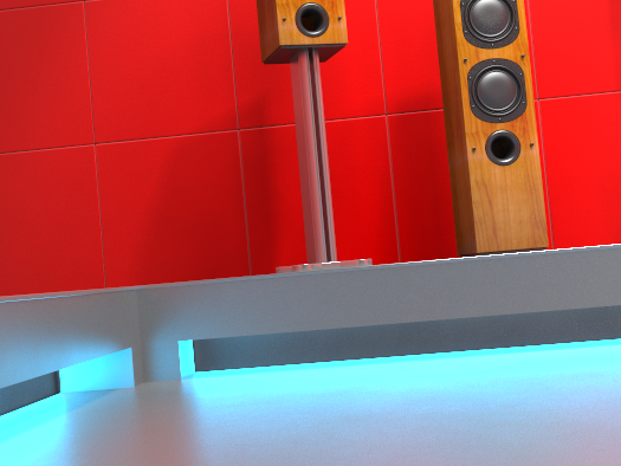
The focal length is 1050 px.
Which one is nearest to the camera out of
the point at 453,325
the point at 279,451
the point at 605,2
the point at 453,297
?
the point at 279,451

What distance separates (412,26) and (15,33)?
53.8 inches

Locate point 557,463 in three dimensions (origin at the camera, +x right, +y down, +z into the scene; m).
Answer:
(0.29, 0.27, 1.25)

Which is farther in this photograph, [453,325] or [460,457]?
[453,325]

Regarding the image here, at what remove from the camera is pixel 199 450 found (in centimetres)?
156

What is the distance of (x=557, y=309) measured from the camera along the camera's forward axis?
8.73 ft

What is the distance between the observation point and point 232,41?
355 cm

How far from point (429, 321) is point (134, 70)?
1.41m

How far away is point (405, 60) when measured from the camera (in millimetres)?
3501

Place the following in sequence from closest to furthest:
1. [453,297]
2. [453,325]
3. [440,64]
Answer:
[453,297] → [453,325] → [440,64]

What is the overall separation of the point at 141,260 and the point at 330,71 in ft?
2.97

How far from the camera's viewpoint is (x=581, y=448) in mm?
1322

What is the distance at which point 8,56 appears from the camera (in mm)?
3604

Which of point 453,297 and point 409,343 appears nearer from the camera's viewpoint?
point 453,297

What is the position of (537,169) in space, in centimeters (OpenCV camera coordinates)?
(63, -18, 293)

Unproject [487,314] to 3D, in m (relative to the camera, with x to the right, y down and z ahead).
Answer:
(0.45, 0.21, 2.68)

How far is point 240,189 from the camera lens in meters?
3.53

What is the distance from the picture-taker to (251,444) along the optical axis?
158 cm

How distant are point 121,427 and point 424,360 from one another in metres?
1.03

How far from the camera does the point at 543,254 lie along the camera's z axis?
2.67 meters

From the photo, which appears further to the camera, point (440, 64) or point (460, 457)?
point (440, 64)

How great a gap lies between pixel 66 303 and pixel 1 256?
1.55 meters

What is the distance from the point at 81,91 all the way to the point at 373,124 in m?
1.01
